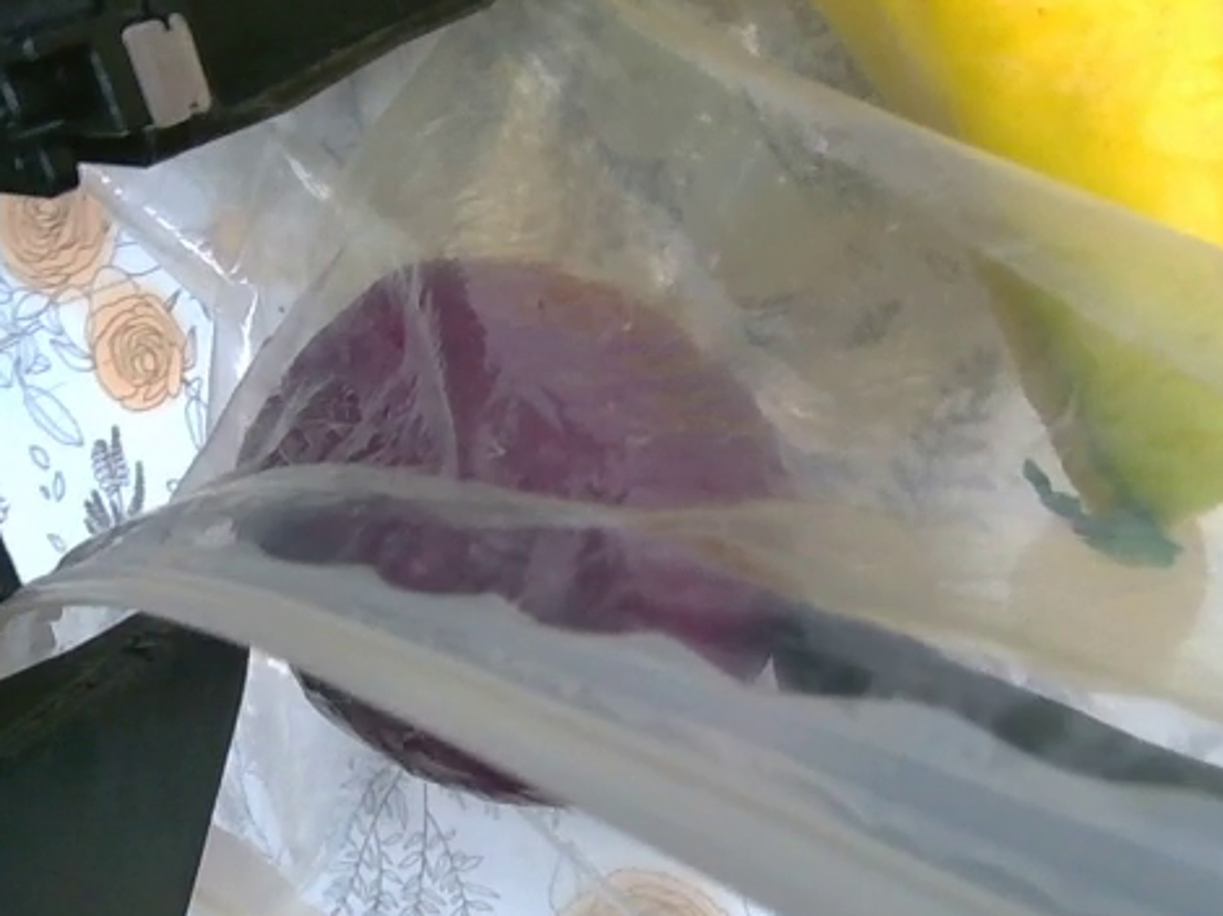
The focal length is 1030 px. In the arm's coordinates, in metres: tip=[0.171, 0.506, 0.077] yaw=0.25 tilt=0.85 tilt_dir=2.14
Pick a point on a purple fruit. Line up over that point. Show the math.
Purple fruit: at (513, 373)
Where the gripper would land: (607, 539)
Gap right in the picture ~ 0.003 m
Gap up in the picture ~ 0.032 m
Picture right, in the arm's axes = (cos(yaw), sin(yaw)) = (cos(0.25), sin(0.25)) = (0.969, 0.247)
Picture up, in the arm's axes = (-sin(yaw), cos(yaw)) = (-0.247, 0.969)
Move = gap right * picture right + gap up * picture up = 0.003 * (0.969, 0.247) + 0.032 * (-0.247, 0.969) = (-0.005, 0.032) m
Target = tip + move = (0.171, 0.506) + (-0.005, 0.032) = (0.166, 0.538) m
Length of the move = sqrt((-0.005)**2 + 0.032**2) = 0.032 m
Lined up before the move (within 0.02 m)? 0.032 >= 0.02, so no
